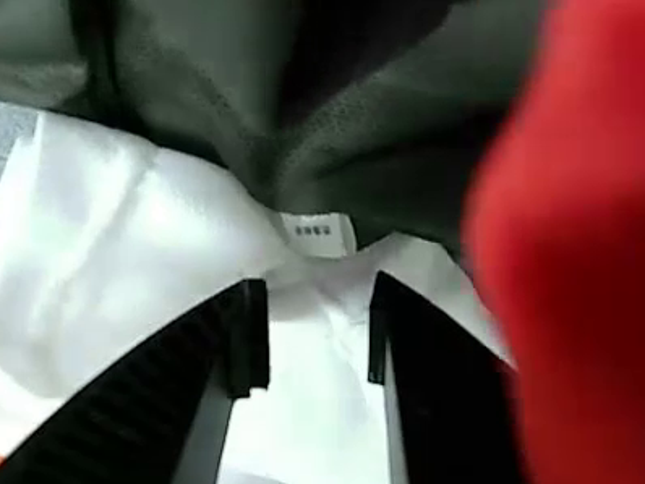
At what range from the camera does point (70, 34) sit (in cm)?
11.8

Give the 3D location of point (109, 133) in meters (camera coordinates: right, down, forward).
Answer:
(-0.042, -0.021, 0.142)

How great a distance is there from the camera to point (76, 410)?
9.8cm

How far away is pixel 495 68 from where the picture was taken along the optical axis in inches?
4.56

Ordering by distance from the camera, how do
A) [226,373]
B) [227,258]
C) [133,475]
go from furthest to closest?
1. [227,258]
2. [226,373]
3. [133,475]

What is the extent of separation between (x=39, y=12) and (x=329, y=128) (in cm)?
5.3

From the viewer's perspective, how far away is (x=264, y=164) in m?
0.145

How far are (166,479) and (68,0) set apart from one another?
0.073m

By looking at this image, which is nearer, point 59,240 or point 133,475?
point 133,475

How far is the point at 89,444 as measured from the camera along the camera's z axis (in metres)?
0.092

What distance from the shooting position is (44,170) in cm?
13.5

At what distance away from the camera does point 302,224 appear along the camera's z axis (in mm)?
157

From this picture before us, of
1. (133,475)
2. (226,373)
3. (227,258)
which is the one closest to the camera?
(133,475)

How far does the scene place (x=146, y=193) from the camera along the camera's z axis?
0.145m

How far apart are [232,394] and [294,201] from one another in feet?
0.142

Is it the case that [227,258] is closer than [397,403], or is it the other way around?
[397,403]

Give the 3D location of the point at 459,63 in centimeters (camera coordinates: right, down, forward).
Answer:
(2.2, -2.8, 11.6)

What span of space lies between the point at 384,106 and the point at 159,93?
4.2 centimetres

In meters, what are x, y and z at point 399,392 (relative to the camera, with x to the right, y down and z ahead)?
(0.010, 0.020, 0.102)

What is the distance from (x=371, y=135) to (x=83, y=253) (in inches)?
2.49

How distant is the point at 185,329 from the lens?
0.396ft
